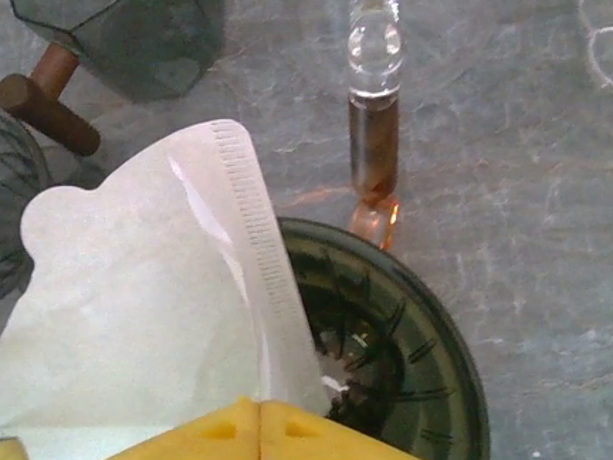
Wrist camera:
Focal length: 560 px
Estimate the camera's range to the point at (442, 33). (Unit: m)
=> ~0.309 m
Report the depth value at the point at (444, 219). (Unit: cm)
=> ~29.9 cm
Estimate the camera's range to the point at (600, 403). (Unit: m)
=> ~0.277 m
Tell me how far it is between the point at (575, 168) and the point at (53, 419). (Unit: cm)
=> ~26.7 cm
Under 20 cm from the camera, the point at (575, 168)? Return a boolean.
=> false
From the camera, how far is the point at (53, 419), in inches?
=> ~4.5 in
